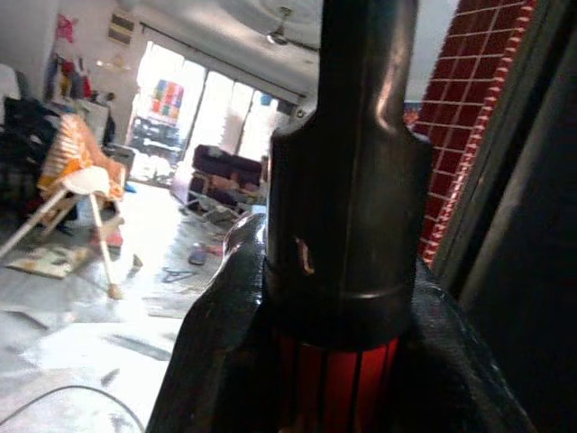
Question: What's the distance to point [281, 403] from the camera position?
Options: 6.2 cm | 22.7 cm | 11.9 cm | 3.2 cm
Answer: 6.2 cm

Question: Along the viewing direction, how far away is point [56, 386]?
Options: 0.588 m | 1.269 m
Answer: 1.269 m

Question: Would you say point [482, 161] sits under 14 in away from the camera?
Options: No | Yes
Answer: No

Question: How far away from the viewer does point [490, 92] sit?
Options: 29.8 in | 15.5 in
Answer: 29.8 in

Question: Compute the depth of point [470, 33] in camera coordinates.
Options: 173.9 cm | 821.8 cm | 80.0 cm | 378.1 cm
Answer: 80.0 cm

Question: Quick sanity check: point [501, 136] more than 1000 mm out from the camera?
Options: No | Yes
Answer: No

